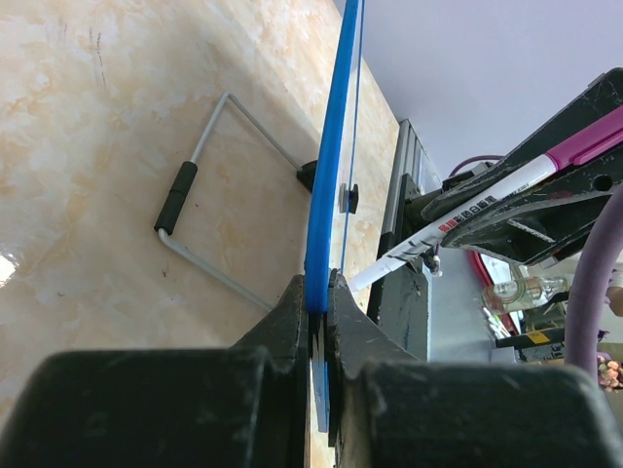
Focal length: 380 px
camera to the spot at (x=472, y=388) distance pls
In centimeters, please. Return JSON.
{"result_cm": 3.2}
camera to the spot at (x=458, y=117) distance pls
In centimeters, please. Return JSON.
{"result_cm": 79.3}
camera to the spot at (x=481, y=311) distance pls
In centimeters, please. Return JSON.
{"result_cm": 83.0}
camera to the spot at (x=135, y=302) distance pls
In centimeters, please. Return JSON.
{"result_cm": 19.3}
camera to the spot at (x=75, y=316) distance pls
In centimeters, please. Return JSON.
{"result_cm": 16.7}
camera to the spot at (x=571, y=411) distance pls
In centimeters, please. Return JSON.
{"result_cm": 3.1}
